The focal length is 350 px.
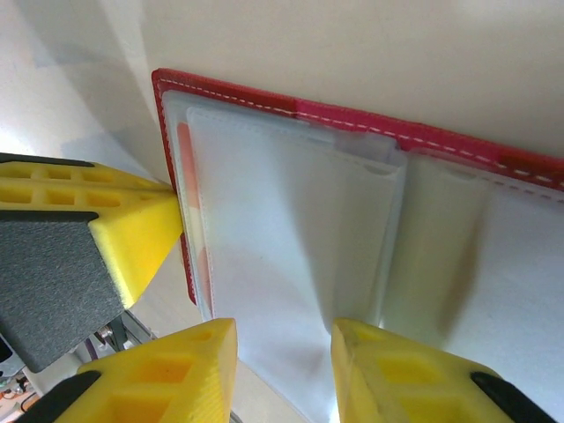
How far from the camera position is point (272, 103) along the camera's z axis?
84 mm

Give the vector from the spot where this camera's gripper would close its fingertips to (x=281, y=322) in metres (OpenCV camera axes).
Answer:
(-0.001, 0.003, 0.021)

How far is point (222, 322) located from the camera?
8.6 centimetres

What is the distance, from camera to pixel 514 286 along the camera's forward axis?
63mm

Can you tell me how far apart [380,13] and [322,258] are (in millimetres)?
55

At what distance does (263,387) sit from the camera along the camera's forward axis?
0.524ft

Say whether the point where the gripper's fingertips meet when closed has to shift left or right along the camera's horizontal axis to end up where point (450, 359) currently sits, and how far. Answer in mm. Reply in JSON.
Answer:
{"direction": "right", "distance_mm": 32}

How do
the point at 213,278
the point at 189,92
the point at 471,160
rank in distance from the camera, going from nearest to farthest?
the point at 471,160, the point at 189,92, the point at 213,278

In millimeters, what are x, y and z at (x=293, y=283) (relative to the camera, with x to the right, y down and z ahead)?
(4, 21, 101)

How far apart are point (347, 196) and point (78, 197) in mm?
86

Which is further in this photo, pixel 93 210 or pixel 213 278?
pixel 213 278

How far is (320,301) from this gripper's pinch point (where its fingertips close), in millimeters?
13

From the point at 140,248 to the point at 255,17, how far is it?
0.077 m

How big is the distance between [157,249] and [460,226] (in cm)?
9.6

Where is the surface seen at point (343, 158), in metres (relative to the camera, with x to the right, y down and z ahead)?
(0.013, -0.011, 0.072)

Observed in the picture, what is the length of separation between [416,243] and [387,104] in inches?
1.15

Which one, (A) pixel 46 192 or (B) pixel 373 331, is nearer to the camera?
(B) pixel 373 331

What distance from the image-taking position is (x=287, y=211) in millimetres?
89

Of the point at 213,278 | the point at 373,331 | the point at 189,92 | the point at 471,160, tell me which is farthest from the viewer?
the point at 213,278

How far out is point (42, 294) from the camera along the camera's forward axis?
98 millimetres

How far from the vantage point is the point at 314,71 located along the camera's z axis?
75 millimetres

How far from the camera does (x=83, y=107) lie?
16.2 centimetres

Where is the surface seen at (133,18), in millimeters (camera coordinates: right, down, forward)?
(-47, -62, 109)

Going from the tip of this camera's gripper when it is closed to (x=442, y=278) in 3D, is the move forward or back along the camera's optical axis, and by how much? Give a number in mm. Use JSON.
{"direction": "back", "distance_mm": 22}

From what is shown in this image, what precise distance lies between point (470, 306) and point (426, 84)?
0.045m

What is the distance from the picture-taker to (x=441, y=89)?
60 millimetres

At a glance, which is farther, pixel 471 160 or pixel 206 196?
pixel 206 196
